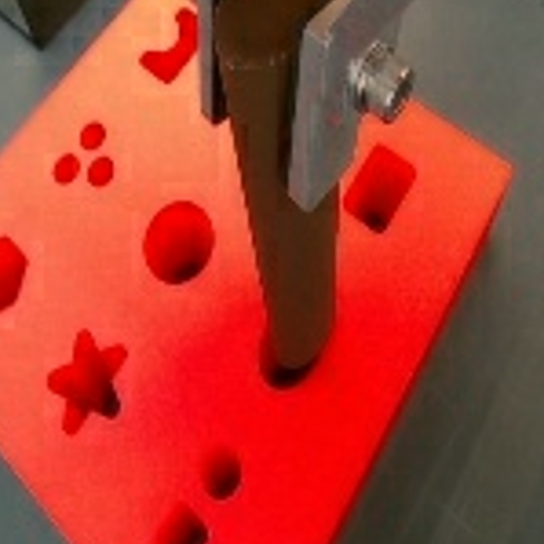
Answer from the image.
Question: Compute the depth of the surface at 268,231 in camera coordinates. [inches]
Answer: ~6.6 inches

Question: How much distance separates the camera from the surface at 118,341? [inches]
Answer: ~10.3 inches

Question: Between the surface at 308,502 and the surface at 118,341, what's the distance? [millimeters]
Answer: ~101 millimeters

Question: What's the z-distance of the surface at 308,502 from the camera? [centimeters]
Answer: ~23.5 centimeters

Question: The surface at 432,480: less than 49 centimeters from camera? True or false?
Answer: True

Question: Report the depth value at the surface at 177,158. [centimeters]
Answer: ~29.8 centimeters

